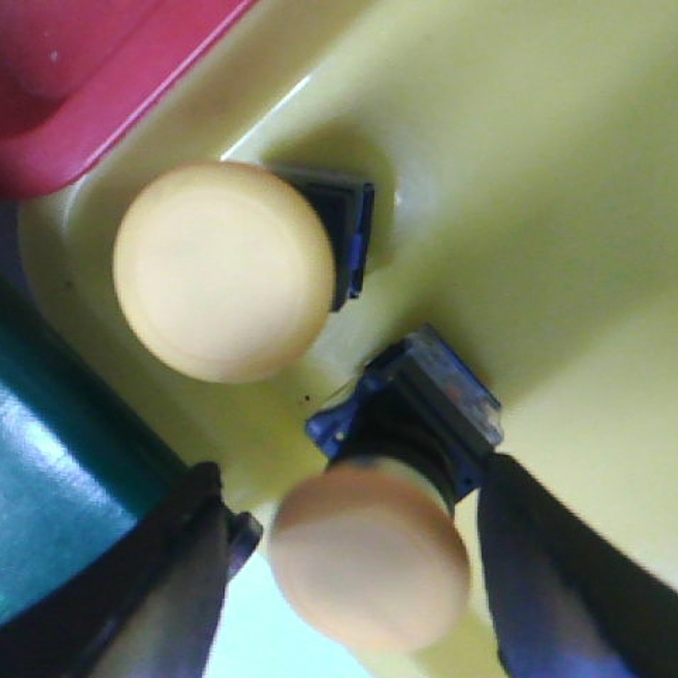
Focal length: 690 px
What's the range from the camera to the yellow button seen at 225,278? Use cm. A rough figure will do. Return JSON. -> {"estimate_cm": 12}
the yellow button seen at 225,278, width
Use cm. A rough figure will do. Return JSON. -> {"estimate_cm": 4}
